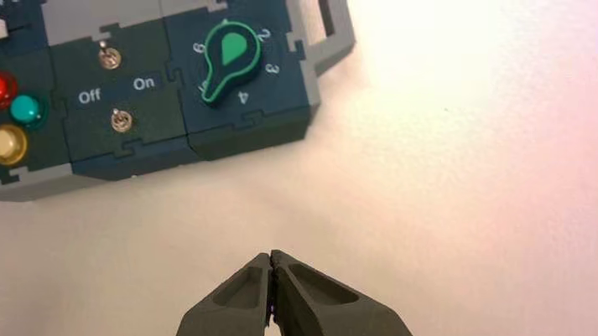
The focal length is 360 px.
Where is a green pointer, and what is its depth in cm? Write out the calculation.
Position in the image: (231, 43)
Edge pixels: (206, 61), (259, 64)
Apparent span = √((259 − 206)² + (64 − 61)²) = 53 px
Actual span ≈ 4.0 cm
Depth = focal length × actual span / apparent span = 360 × 4.0 / 53 = 27.2 cm
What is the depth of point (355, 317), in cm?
8.2
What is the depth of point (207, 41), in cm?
26.7
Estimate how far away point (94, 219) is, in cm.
37.5
